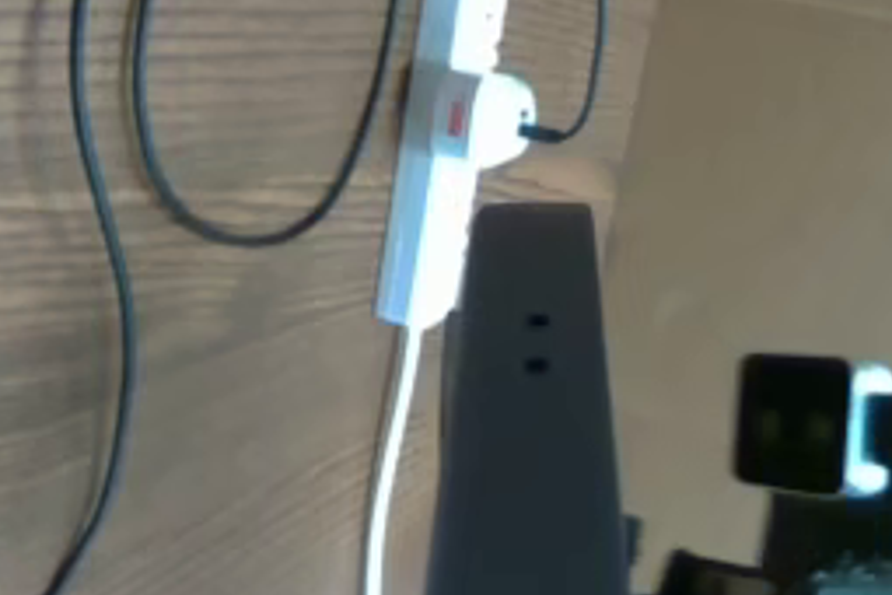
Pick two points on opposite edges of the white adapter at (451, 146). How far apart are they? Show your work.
Real size ≈ 6.3 cm
Edge pixels: (404, 139), (514, 156)
Size in pixels = √((514 - 404)² + (156 - 139)²) = 111 px
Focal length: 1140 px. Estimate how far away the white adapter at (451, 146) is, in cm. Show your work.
Distance from the camera = focal length × real size / size in pixels = 1140 × 6.3 / 111 = 64.7 cm
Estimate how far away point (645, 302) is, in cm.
101.1
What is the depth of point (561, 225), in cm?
12.5
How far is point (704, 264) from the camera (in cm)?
98.5
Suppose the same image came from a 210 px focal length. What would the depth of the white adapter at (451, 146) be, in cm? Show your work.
Distance from the camera = focal length × real size / size in pixels = 210 × 6.3 / 111 = 11.9 cm
